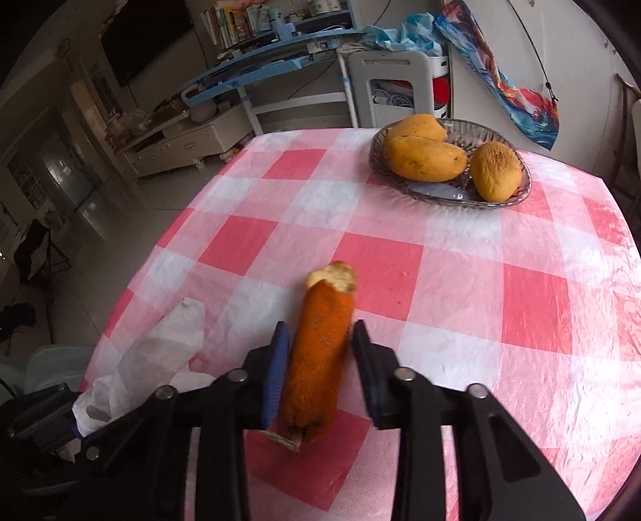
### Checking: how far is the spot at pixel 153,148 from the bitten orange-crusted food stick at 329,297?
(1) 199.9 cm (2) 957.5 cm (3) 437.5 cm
(1)

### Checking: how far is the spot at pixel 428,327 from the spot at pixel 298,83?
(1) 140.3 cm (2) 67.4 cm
(1)

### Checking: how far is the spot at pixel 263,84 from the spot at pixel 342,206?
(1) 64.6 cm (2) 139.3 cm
(2)

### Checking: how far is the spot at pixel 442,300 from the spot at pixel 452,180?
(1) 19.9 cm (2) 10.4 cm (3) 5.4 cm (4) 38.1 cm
(2)

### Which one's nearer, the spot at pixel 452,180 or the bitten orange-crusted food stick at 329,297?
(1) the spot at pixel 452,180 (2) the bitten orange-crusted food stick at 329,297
(2)

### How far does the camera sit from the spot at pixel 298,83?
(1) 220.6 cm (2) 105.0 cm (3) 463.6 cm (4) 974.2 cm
(2)

